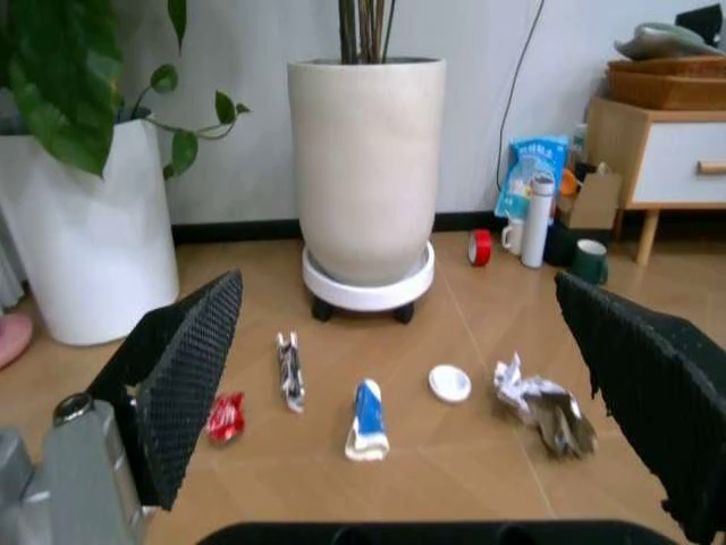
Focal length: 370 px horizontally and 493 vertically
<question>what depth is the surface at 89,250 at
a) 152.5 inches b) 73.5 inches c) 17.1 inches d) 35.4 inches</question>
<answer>d)</answer>
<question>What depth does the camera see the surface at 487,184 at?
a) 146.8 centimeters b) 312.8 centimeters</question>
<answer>a)</answer>
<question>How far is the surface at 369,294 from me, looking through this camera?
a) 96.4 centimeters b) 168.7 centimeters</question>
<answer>a)</answer>
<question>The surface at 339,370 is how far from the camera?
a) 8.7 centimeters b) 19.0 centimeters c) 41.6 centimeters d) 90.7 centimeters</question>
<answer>d)</answer>
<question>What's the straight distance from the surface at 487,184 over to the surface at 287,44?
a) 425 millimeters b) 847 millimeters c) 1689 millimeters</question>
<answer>b)</answer>
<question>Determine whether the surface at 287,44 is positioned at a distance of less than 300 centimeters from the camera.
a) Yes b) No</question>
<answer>a)</answer>
